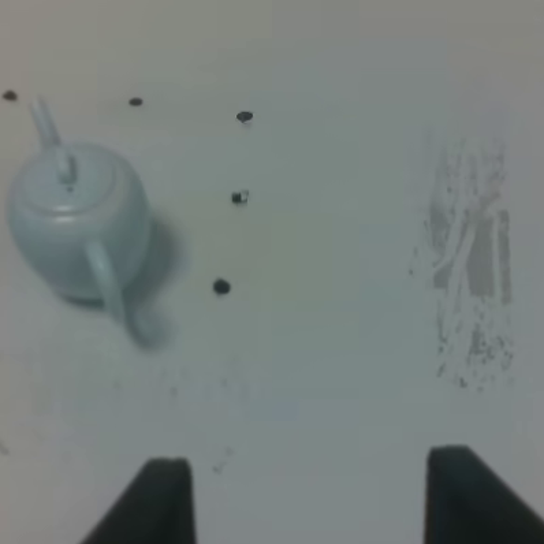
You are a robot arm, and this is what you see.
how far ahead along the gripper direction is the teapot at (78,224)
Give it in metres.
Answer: 0.28 metres
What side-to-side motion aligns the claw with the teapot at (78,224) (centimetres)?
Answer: Left by 10 centimetres
